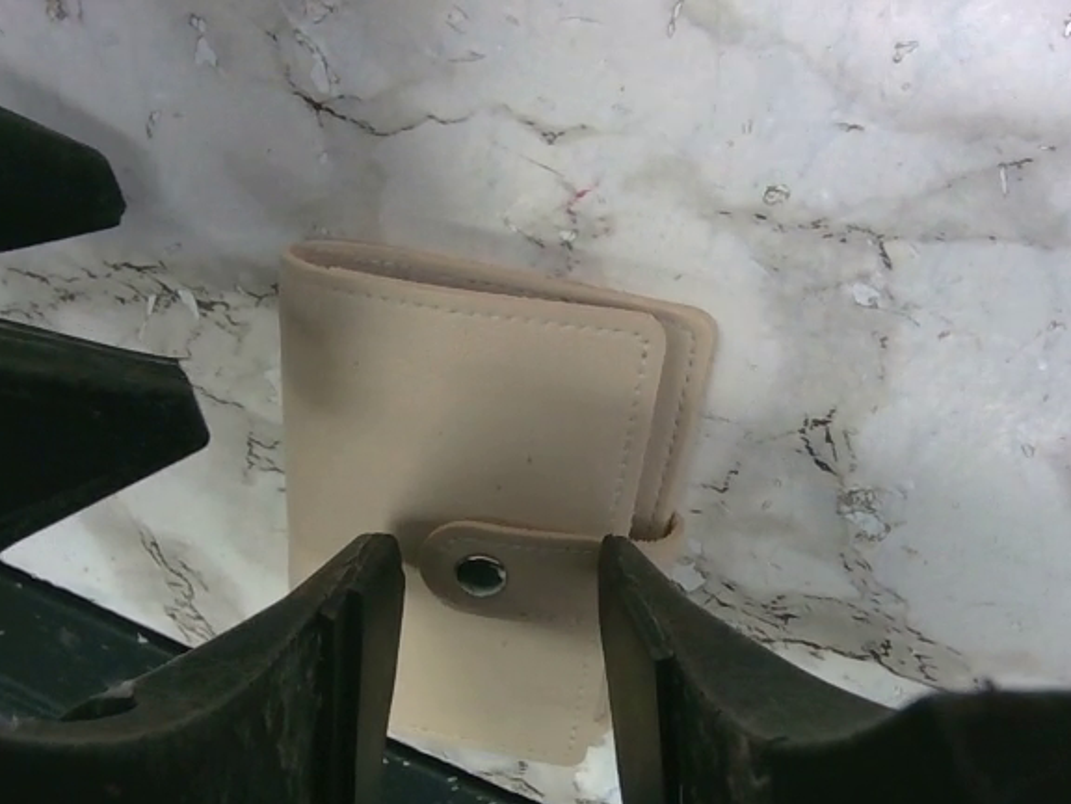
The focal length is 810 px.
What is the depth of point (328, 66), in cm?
14.2
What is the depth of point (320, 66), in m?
0.14
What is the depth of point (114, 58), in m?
0.15
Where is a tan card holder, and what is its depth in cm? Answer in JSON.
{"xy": [495, 389], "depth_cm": 14.0}
